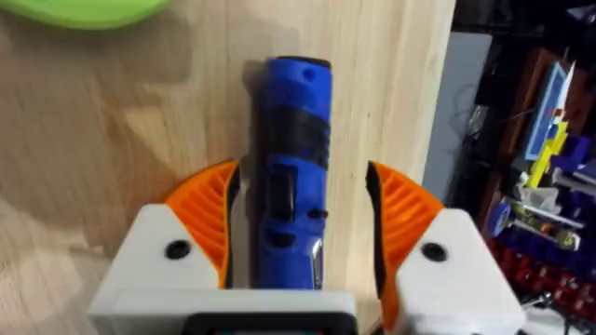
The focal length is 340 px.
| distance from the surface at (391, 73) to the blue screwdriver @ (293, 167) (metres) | 0.157 |
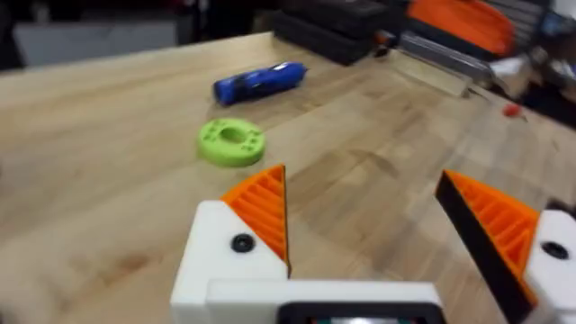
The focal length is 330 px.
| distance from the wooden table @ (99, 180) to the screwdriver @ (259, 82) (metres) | 0.300 |
